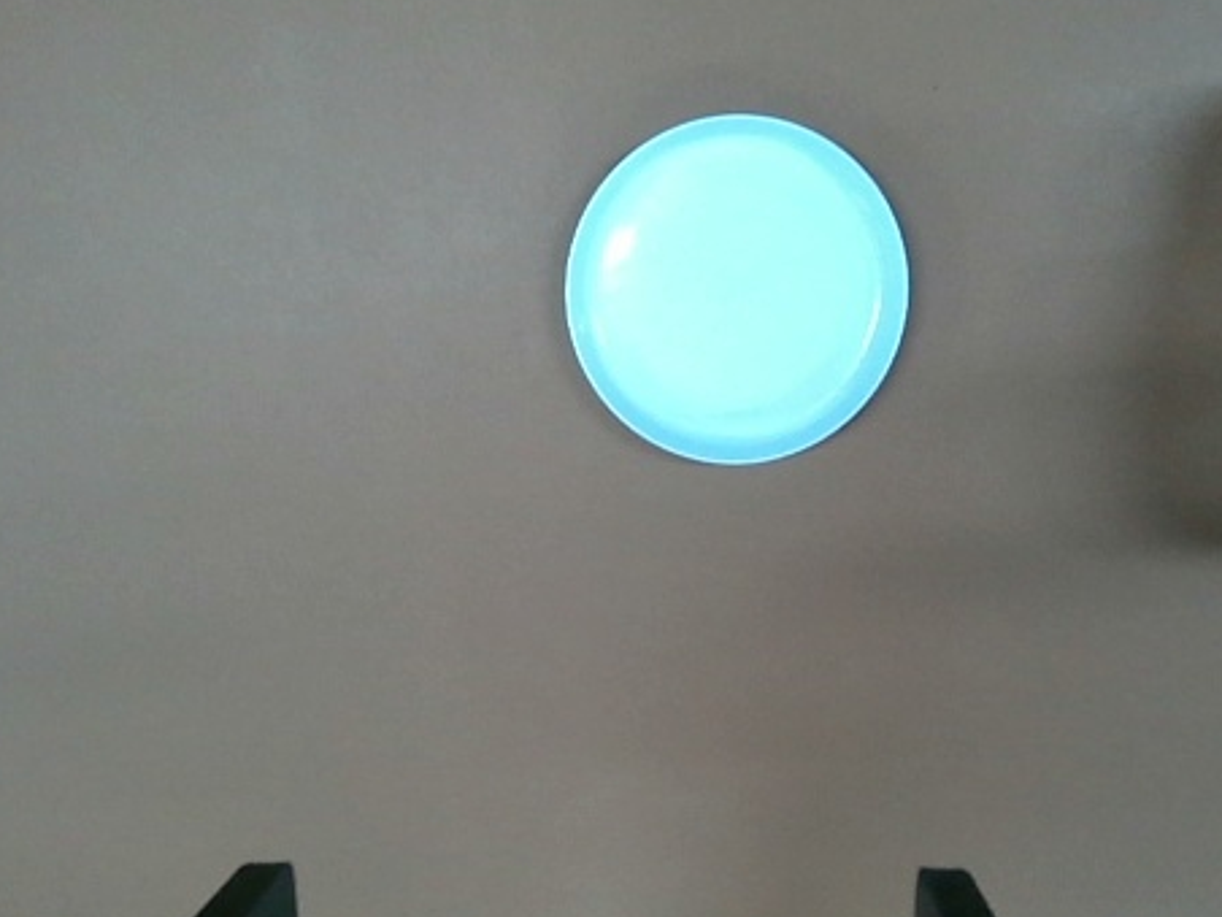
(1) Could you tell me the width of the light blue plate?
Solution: 18.5 centimetres.
